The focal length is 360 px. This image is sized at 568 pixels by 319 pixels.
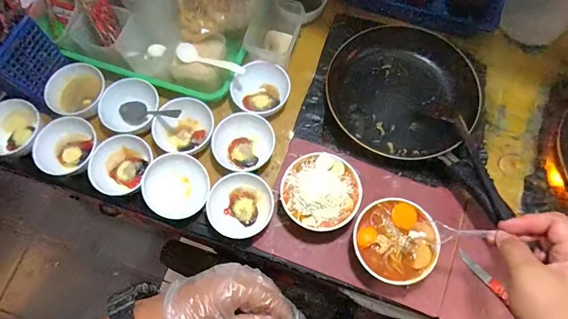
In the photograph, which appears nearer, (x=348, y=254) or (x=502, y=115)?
(x=348, y=254)

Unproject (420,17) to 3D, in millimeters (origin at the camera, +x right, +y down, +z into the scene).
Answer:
(249, -258, 647)

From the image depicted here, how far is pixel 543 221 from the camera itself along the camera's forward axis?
340 millimetres

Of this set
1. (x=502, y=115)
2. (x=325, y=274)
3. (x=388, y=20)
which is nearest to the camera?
(x=325, y=274)

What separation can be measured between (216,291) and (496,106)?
0.52m

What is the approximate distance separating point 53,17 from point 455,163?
672 mm

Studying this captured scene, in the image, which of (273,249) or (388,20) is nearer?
(273,249)

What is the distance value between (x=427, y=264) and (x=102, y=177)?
18.94 inches

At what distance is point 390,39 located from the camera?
61.1cm

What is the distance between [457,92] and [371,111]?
13.7 centimetres

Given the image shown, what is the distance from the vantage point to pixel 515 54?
61.2 centimetres

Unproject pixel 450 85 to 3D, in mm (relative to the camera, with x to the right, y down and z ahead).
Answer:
(270, -121, 578)

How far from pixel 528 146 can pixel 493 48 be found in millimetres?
183

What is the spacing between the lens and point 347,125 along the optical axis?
1.914 ft

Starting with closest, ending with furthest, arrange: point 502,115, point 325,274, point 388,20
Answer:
point 325,274, point 502,115, point 388,20

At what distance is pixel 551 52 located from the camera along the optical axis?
0.61 metres

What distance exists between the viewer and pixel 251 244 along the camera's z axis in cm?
52.8

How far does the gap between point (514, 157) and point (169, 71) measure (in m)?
0.57

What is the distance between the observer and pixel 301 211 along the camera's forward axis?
0.48 metres

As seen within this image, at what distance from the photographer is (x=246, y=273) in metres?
0.38

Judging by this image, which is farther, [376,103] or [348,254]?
[376,103]

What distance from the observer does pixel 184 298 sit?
362 mm

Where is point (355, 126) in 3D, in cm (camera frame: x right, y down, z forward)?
(11.7, -5.4, 58.2)
